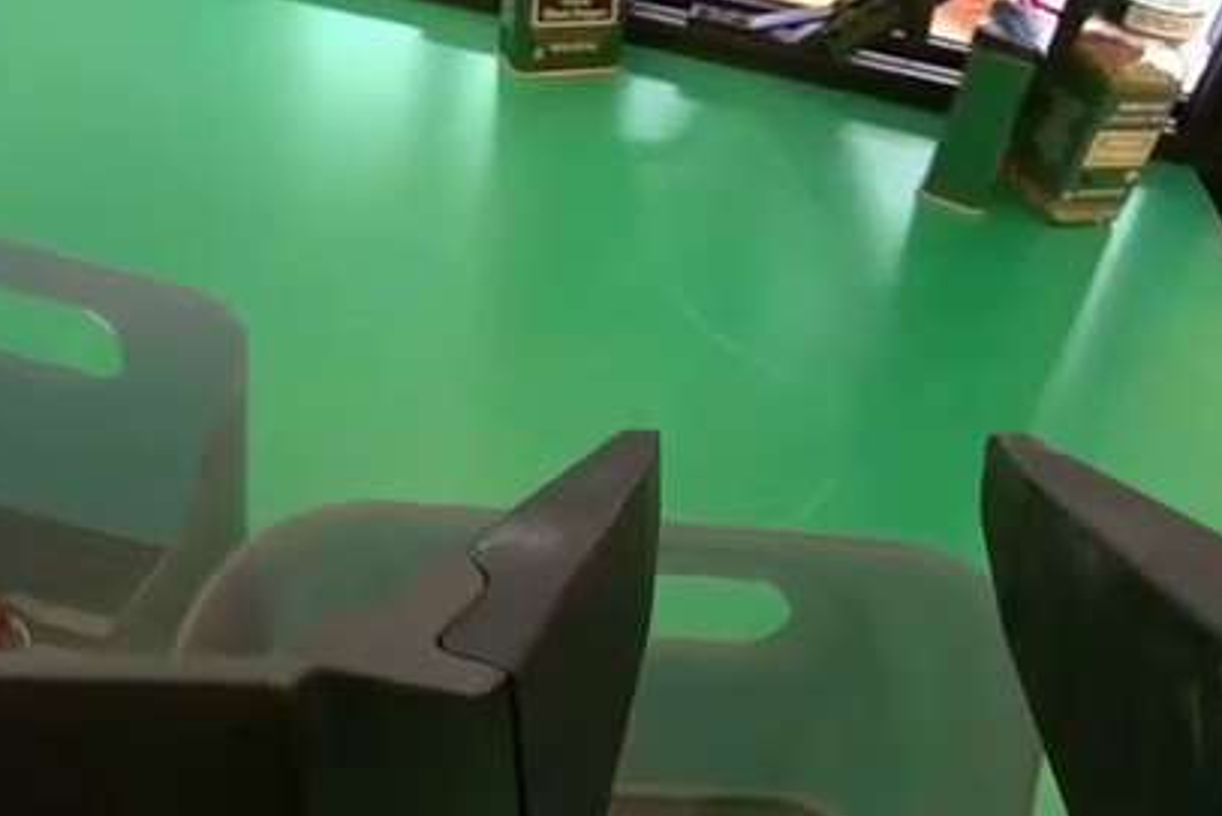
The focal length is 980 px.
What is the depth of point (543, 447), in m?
0.291
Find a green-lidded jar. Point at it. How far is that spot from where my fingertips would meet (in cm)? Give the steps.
Where the fingertips would meet: pixel (806, 480), depth ~ 11.0 cm
Green-lidded jar: pixel (1106, 91), depth ~ 41.0 cm
Forward = object depth - fingertip depth = 41.0 - 11.0 = 30.0 cm
Right of the fingertips ~ 15.5 cm
Down from the fingertips ~ -11.1 cm
Distance = sqrt(forward**2 + right**2 + down**2) = sqrt(30.0**2 + 15.5**2 + (-11.1)**2) = 35.5 cm
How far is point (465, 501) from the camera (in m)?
0.274
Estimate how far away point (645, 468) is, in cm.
9.5
